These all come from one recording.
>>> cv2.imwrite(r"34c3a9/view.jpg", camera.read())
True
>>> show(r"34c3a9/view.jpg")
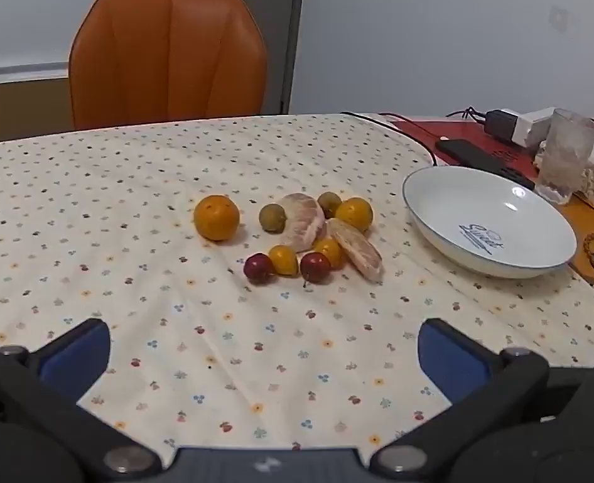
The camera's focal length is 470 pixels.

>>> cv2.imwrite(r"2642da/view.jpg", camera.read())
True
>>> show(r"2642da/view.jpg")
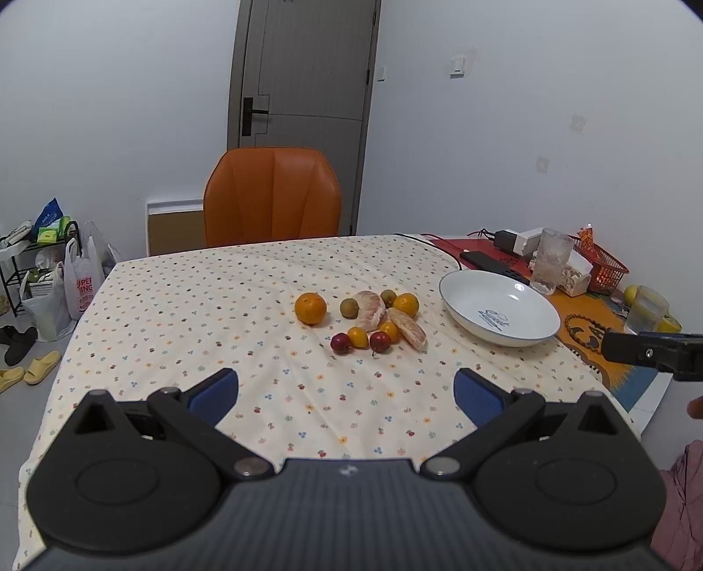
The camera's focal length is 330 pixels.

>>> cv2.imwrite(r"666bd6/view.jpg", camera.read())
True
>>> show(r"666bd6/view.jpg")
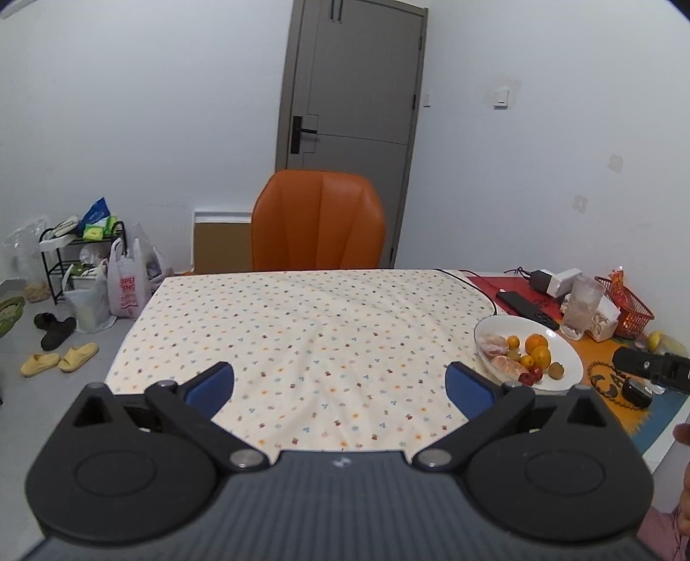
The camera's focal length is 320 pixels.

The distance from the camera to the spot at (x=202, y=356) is 421 mm.
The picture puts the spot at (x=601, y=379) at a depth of 435 mm.
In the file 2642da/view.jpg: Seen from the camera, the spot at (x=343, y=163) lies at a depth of 2040 mm.
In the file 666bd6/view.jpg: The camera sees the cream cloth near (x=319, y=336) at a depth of 499 mm.
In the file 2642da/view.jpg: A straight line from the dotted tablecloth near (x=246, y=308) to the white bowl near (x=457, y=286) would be 338 mm long.
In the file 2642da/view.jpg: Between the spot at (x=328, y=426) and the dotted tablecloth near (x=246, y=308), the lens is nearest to the spot at (x=328, y=426).
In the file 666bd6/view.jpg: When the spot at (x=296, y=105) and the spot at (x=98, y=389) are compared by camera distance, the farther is the spot at (x=296, y=105).
